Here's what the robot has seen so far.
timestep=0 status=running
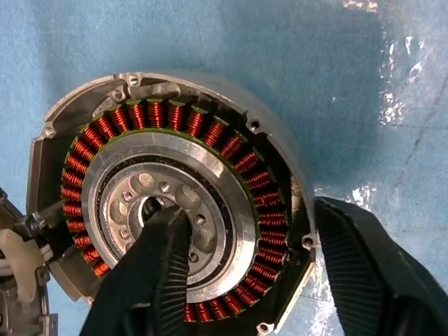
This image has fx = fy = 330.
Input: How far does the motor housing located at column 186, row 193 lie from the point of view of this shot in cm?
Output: From the lens, the motor housing located at column 186, row 193 is about 9.9 cm away.
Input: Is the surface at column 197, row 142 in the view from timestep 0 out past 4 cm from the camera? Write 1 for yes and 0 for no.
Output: 1
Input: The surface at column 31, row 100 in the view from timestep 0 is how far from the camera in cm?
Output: The surface at column 31, row 100 in the view from timestep 0 lies at roughly 16.2 cm from the camera.
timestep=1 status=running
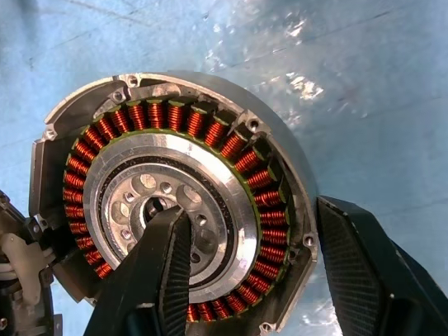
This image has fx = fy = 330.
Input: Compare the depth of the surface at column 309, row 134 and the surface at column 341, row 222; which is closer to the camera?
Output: Between the surface at column 341, row 222 and the surface at column 309, row 134, the nearer to the camera turns out to be the surface at column 341, row 222.
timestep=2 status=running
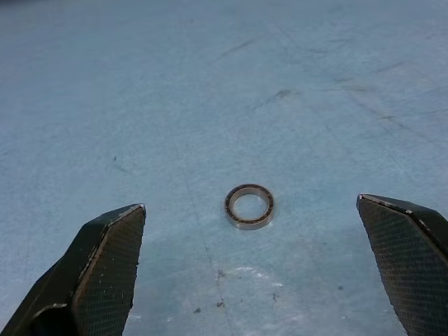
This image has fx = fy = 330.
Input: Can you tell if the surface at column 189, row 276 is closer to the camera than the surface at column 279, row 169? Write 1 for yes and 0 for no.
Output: 1
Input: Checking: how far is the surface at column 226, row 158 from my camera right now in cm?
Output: Measured from the camera, the surface at column 226, row 158 is 17.6 cm away.
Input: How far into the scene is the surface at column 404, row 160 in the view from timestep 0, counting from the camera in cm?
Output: The camera sees the surface at column 404, row 160 in the view from timestep 0 at a depth of 11.5 cm.
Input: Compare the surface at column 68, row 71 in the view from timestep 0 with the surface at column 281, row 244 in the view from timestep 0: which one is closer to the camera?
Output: Weighing the surface at column 68, row 71 in the view from timestep 0 against the surface at column 281, row 244 in the view from timestep 0 for camera distance, the nearer is the surface at column 281, row 244 in the view from timestep 0.
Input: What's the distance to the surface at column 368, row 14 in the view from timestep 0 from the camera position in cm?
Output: The surface at column 368, row 14 in the view from timestep 0 is at a depth of 10.4 cm.
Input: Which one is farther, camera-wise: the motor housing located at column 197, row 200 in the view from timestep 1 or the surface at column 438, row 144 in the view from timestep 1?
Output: Of the motor housing located at column 197, row 200 in the view from timestep 1 and the surface at column 438, row 144 in the view from timestep 1, the camera is farther from the surface at column 438, row 144 in the view from timestep 1.
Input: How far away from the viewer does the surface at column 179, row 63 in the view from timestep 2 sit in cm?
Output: Looking through the camera, the surface at column 179, row 63 in the view from timestep 2 is about 23.8 cm away.
